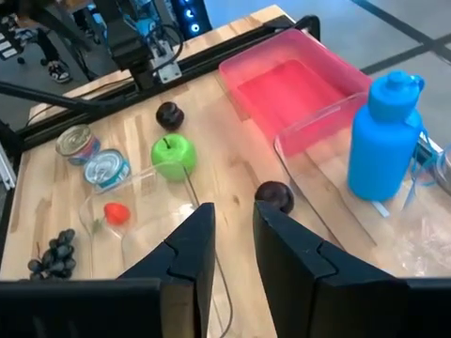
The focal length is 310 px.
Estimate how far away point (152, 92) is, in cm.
74.9
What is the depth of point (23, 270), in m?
0.536
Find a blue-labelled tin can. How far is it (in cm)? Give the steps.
Pixel: (106, 167)
Opposite edges: (92, 183), (121, 154)
Size in the image = √((121 − 92)² + (183 − 154)²) = 41 px
Physical size ≈ 7.8 cm
Depth = focal length × physical size ÷ size in the image = 310 × 7.8 ÷ 41 = 59.0 cm
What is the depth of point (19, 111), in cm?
232.7
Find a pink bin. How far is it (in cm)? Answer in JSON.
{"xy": [288, 78], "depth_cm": 65.5}
